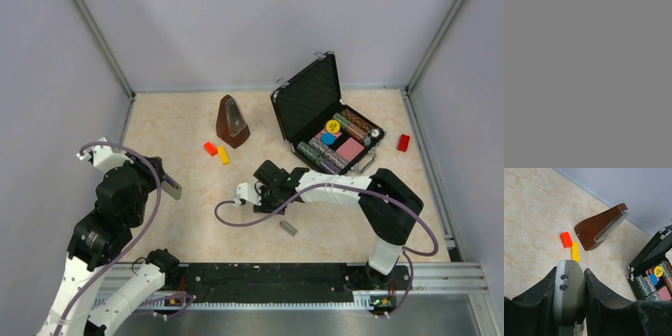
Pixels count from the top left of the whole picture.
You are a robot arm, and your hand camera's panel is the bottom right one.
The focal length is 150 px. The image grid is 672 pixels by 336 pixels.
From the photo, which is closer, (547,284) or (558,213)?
(547,284)

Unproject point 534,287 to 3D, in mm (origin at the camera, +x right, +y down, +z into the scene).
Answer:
(-34, 22, 91)

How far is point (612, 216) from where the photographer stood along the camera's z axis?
1.517 ft

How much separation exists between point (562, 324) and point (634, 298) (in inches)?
23.62

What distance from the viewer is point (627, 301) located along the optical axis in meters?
0.072

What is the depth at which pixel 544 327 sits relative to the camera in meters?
0.065

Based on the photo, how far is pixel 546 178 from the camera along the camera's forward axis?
596 mm

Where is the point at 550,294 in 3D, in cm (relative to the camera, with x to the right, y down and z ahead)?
(-2.2, 2.5, 8.6)

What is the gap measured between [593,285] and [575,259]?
0.428 meters

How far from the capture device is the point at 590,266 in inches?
22.30

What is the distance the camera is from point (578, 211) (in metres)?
0.628

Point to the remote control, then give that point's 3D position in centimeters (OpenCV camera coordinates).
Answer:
(570, 287), at (-1.1, 2.3, 9.7)

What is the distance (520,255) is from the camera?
1.428 feet

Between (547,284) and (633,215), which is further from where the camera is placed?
(633,215)

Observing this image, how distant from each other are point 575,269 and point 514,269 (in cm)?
36.8

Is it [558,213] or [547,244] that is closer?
[547,244]

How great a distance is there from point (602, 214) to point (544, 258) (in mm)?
233

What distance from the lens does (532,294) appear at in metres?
0.079
